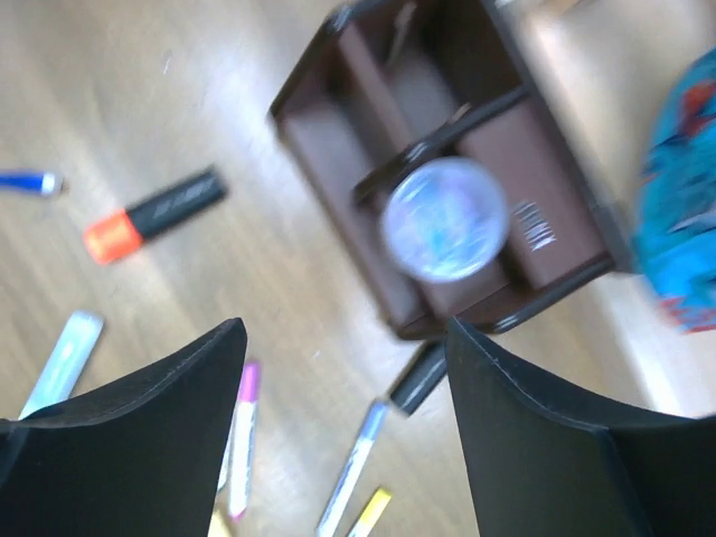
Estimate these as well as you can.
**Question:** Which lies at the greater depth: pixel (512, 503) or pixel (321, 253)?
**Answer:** Pixel (321, 253)

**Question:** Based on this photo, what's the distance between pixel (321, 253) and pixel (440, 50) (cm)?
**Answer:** 16.8 cm

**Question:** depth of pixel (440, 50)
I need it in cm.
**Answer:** 28.4 cm

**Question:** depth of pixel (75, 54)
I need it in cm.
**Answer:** 32.5 cm

